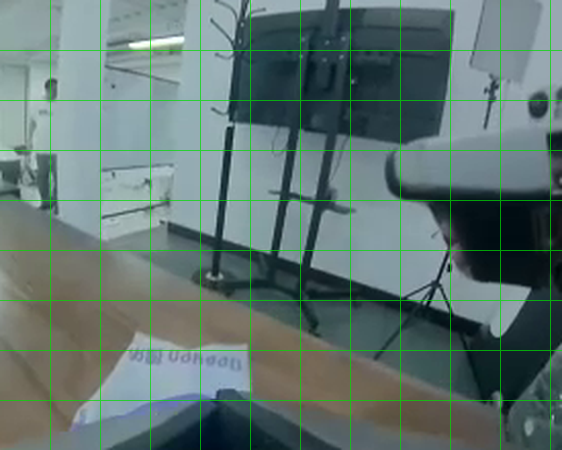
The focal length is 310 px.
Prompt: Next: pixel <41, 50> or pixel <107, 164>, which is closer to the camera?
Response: Pixel <107, 164> is in front.

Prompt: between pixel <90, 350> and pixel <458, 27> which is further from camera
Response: Pixel <458, 27> is further away.

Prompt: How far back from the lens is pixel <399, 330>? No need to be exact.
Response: The camera is 5 feet from pixel <399, 330>.

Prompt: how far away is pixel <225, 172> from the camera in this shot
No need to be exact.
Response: Estimated at 6 feet.

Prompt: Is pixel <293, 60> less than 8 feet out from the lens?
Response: Yes

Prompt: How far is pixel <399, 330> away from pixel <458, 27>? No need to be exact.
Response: That's roughly 6 feet.

